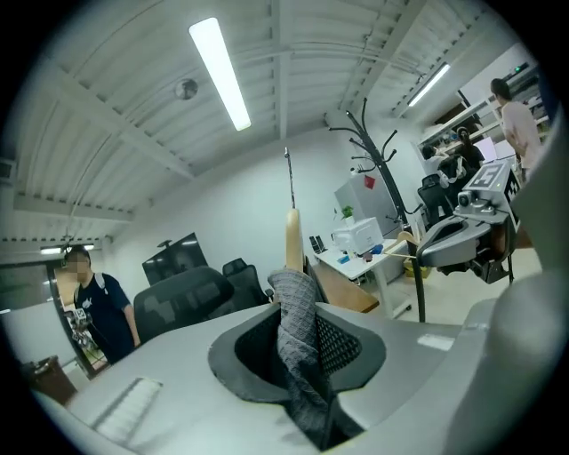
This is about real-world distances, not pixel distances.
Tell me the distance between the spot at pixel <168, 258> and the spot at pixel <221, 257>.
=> 76.3cm.
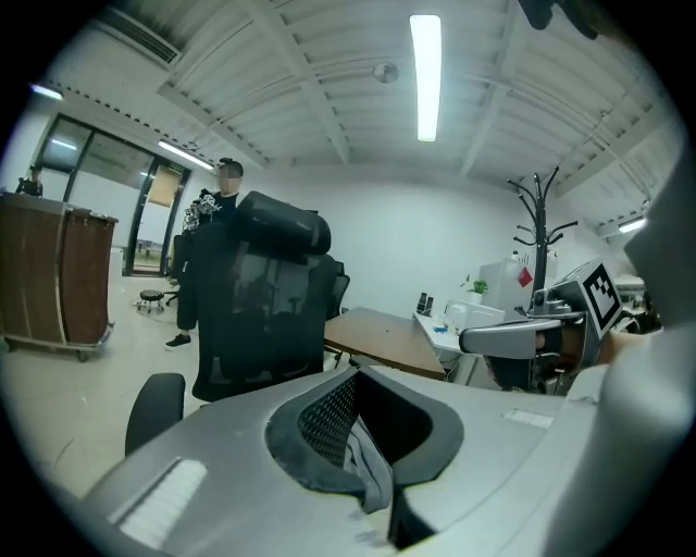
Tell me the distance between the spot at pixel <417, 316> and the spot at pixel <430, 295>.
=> 36.6cm.
